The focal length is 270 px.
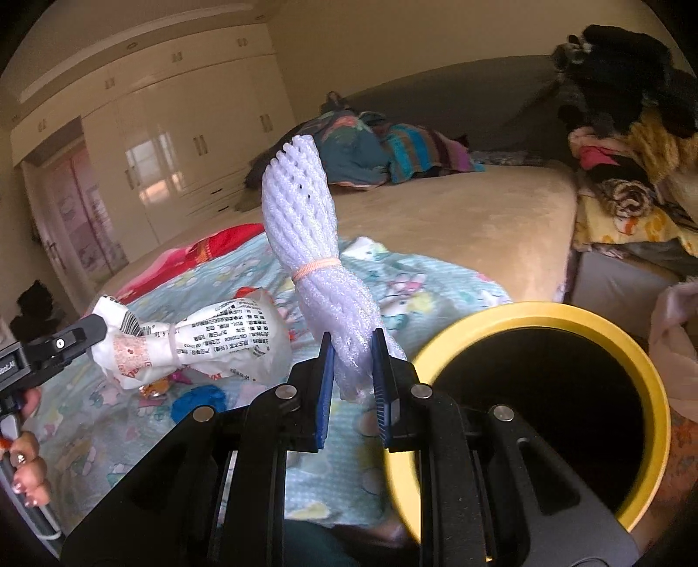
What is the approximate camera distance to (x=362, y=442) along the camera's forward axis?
0.20 meters

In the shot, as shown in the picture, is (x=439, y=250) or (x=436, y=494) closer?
(x=436, y=494)

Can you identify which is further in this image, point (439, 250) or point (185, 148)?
point (185, 148)

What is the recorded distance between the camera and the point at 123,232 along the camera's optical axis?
6.403 feet

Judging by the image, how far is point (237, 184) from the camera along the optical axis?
2642 mm

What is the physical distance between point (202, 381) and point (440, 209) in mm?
656

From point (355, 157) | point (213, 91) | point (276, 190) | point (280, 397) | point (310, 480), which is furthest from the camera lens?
point (213, 91)

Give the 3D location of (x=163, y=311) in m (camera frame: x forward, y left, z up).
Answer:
(0.497, 0.416, -0.075)

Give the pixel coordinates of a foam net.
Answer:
(301, 217)

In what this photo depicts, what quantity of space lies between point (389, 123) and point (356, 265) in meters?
1.33

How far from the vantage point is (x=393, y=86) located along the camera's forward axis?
60.77 inches

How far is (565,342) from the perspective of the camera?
8.40 inches

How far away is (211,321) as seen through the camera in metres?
0.16

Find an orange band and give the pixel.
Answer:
[316,266]

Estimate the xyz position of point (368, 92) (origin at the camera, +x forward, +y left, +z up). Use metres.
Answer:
(1.721, -0.154, 1.440)

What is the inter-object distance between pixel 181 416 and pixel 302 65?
319.8cm

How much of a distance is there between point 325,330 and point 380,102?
2052 mm

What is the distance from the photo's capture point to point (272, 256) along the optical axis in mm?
604

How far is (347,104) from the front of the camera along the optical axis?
6.065 ft
